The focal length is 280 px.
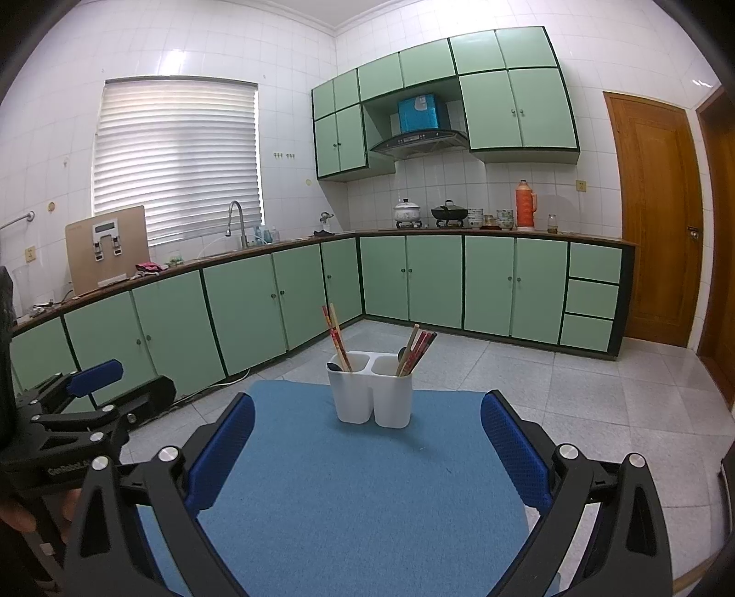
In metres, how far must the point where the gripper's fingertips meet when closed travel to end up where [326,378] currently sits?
1.577

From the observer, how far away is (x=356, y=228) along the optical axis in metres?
3.027

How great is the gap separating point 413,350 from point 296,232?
2330mm

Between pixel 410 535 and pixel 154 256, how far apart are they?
81.78 inches

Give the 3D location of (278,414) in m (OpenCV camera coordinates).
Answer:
(-0.190, 0.214, 0.550)

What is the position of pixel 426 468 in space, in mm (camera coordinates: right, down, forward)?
(93, 244, 388)

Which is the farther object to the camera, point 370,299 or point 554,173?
point 370,299

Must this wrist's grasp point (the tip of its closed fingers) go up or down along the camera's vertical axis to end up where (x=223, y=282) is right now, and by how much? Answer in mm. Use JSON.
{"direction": "up", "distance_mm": 216}

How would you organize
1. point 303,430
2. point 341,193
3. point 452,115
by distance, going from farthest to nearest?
point 341,193
point 452,115
point 303,430

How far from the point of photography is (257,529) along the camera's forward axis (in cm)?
28.3

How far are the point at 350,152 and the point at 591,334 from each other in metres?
2.403

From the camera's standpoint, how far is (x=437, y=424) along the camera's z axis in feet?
1.608

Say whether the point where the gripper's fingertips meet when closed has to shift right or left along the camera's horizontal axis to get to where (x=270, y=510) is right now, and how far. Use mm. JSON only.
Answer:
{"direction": "left", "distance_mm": 142}

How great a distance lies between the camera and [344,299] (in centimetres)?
234.8

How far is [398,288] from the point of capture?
2.277 m

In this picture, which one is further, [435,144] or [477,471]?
[435,144]

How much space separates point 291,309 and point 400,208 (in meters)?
1.217

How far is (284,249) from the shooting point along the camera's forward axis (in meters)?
1.781

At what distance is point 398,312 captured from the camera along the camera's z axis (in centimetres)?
235.2

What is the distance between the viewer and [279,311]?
5.978 ft

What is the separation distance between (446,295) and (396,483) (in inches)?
70.47

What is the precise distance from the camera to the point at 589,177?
58.05 inches

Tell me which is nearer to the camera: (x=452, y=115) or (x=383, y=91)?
(x=383, y=91)

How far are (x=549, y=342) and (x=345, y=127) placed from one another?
2.433 m

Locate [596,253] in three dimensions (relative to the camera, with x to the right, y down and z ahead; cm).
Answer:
(138.2, -36.1, 125.9)

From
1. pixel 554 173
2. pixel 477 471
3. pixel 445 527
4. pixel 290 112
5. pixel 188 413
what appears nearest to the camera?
pixel 445 527

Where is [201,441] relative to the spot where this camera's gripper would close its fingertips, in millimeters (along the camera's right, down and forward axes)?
(-54, 5, -57)
